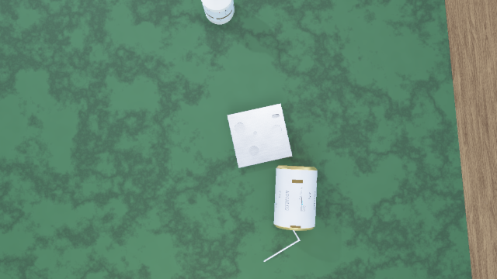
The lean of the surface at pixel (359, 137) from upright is 90 degrees.
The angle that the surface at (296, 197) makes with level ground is 4 degrees.
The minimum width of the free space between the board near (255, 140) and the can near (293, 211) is 13 mm.
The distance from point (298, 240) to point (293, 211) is 97 mm.
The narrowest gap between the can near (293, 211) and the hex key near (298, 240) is 6 mm.
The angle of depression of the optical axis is 88 degrees.
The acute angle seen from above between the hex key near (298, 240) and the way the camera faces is 57 degrees.
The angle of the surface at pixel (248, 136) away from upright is 89 degrees.
